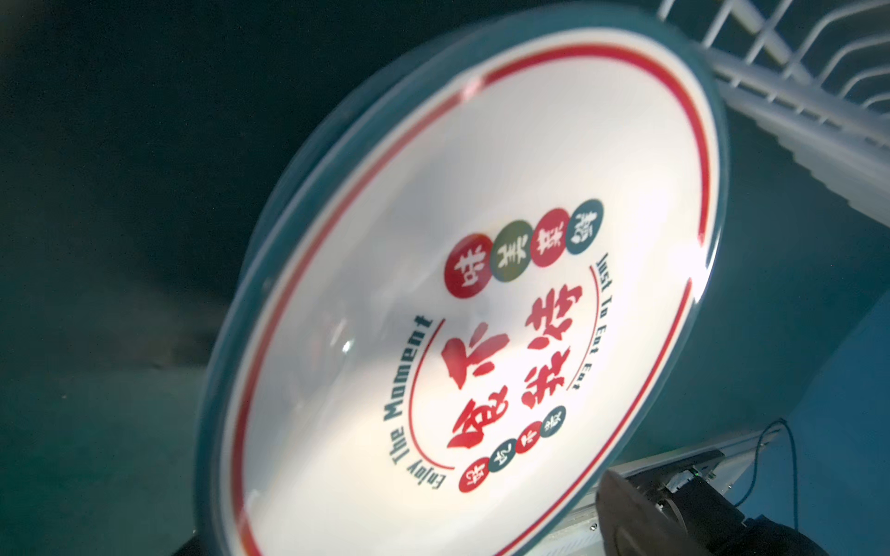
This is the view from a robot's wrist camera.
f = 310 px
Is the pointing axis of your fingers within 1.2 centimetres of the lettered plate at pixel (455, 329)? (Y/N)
N
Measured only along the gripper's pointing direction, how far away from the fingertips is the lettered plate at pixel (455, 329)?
50 millimetres
